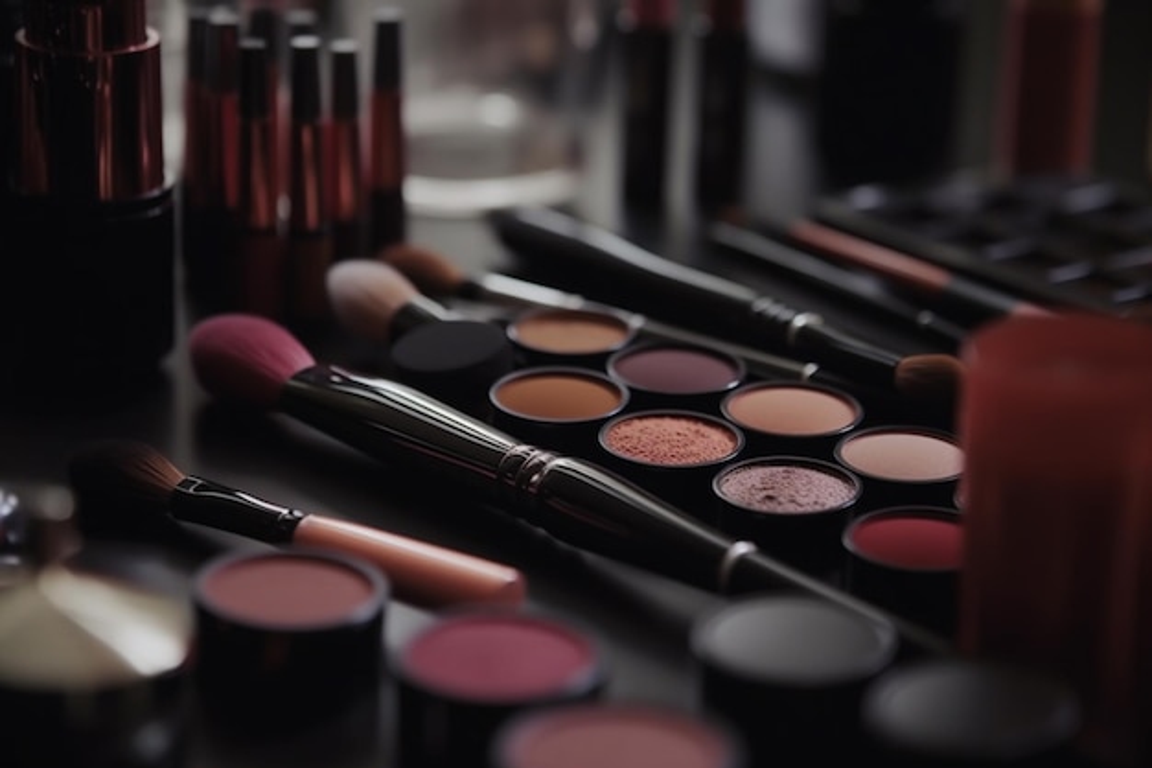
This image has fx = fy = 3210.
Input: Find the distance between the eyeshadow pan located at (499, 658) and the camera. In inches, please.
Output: 22.7 in from the camera.
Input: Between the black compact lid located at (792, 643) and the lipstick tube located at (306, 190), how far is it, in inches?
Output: About 10.7 in apart.
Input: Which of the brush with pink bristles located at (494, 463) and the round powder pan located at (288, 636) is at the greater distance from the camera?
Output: The brush with pink bristles is further away.
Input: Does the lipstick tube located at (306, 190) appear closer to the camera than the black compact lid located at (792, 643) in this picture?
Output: No.
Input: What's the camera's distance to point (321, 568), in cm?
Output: I'd say 60.8 cm.
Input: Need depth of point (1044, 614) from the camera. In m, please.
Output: That's 0.576 m.
